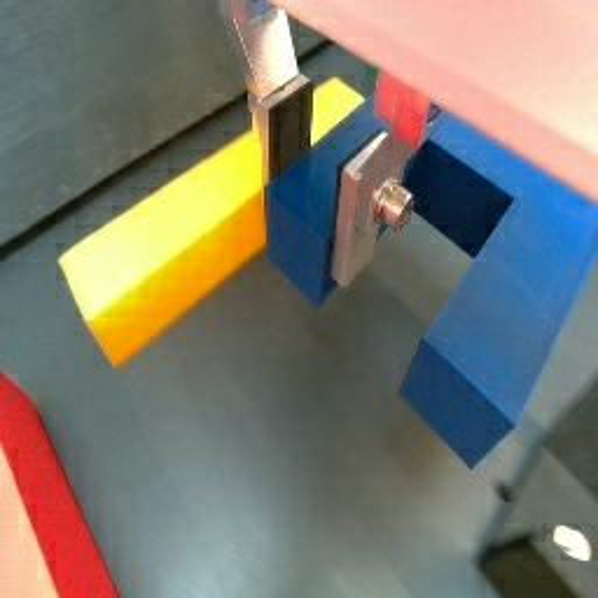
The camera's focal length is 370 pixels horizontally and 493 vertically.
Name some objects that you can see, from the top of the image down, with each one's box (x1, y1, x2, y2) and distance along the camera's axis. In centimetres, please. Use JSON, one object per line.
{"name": "yellow rectangular block", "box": [58, 79, 362, 364], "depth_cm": 17.9}
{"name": "red block", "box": [0, 374, 117, 598], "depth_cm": 13.0}

